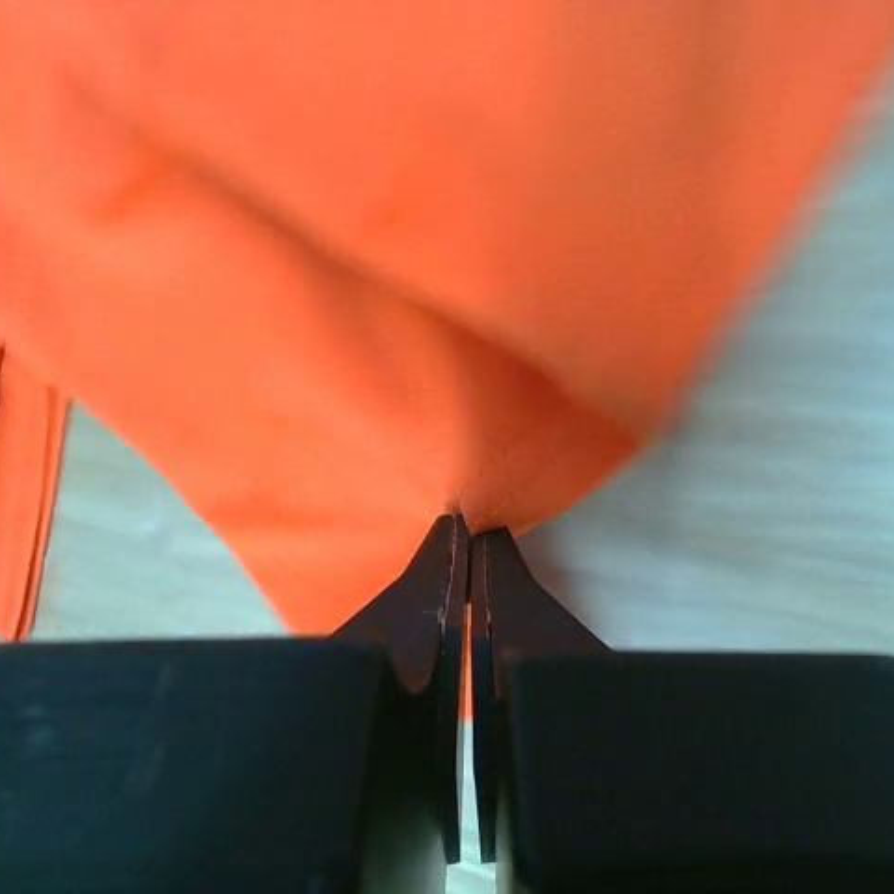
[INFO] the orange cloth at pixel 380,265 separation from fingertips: 6.0 centimetres
